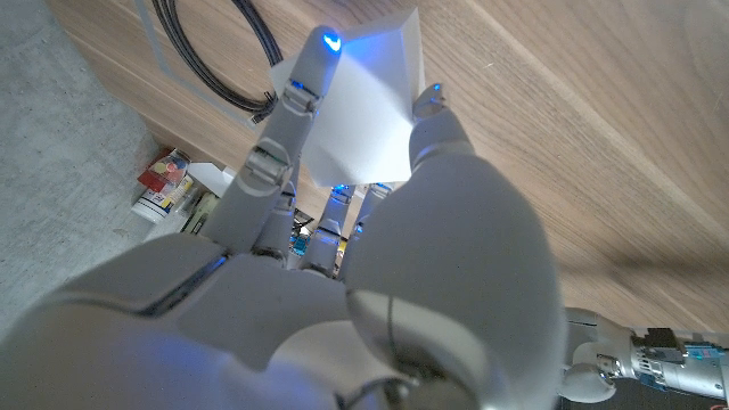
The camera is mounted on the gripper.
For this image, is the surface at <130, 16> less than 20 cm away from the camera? no
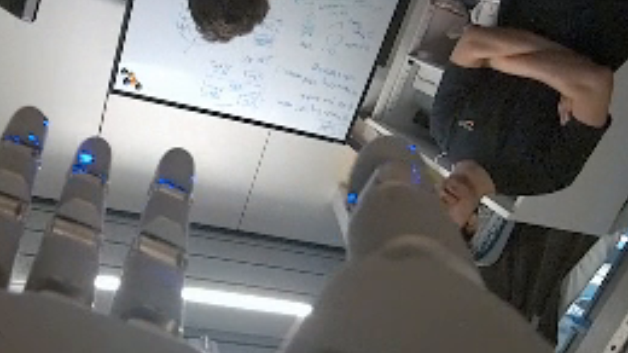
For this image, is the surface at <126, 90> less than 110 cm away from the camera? no
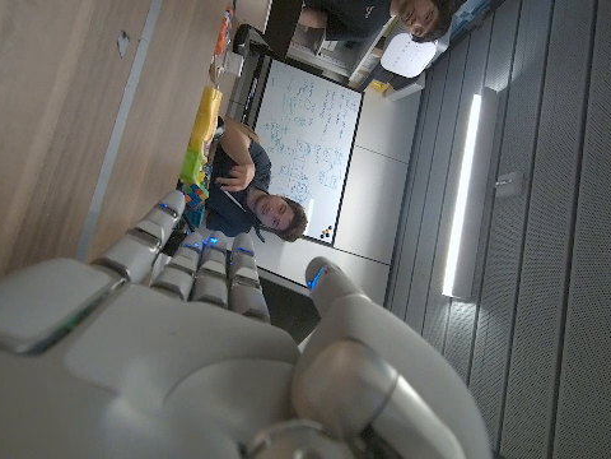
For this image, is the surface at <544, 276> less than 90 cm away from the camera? no
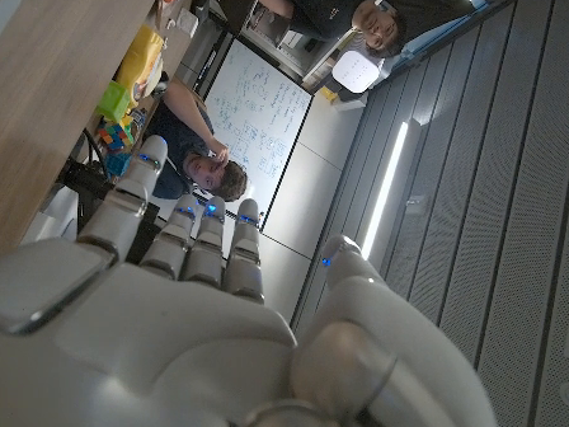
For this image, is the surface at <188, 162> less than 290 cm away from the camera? yes
